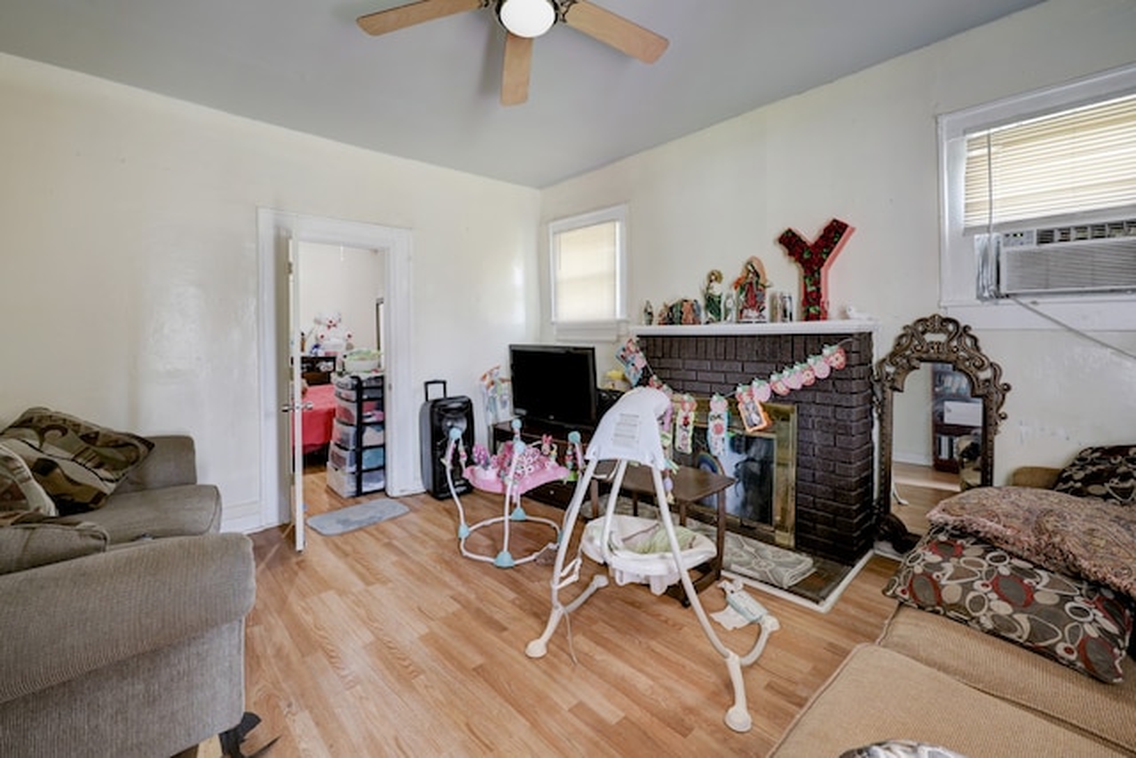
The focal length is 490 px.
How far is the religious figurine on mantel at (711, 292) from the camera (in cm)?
336.1
